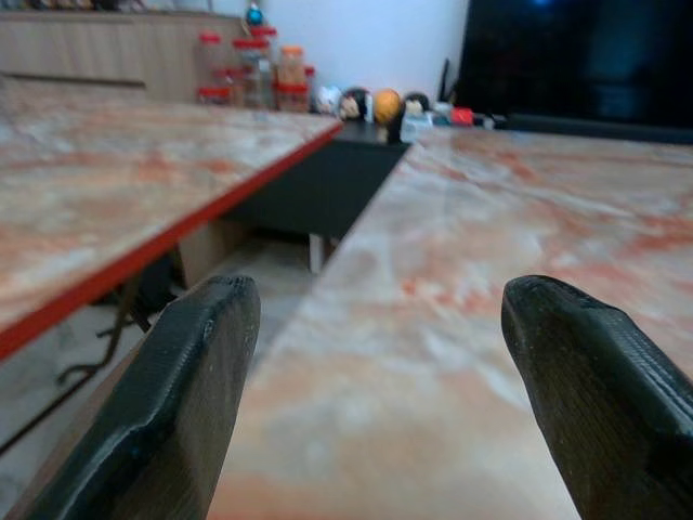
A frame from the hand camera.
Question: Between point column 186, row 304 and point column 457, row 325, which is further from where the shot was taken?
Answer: Point column 457, row 325

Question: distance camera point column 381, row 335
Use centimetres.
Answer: 25.2 cm

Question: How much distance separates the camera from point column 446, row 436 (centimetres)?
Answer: 19.0 cm

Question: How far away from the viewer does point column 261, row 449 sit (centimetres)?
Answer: 18.4 cm

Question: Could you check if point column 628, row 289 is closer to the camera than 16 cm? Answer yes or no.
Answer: No

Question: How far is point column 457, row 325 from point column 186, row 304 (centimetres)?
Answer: 20.7 cm

